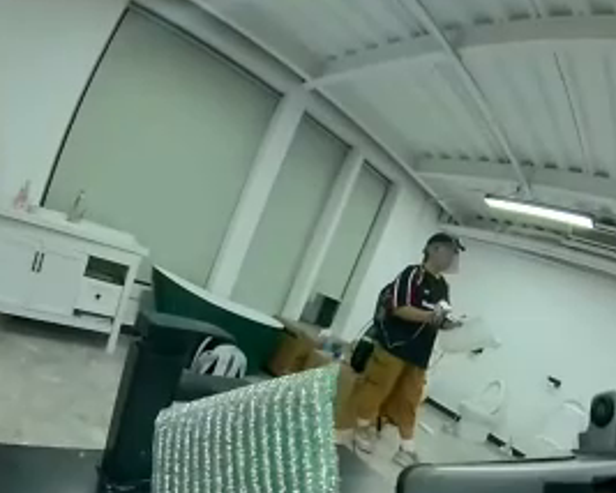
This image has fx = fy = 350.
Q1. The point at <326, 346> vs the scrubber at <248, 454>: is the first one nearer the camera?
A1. No.

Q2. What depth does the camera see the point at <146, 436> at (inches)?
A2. 10.4 inches.

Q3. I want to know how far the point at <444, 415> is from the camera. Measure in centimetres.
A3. 384.0 centimetres.

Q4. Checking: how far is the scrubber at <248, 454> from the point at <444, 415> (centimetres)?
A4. 458.5 centimetres.

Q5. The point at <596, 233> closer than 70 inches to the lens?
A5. No.

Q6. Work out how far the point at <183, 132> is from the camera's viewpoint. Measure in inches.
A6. 111.6 inches.

